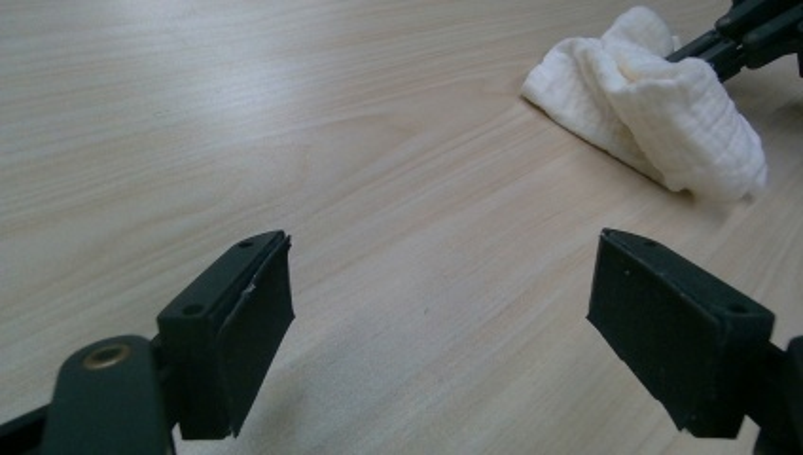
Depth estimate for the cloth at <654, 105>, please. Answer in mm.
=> approx. 202mm
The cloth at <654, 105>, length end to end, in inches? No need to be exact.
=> approx. 5in
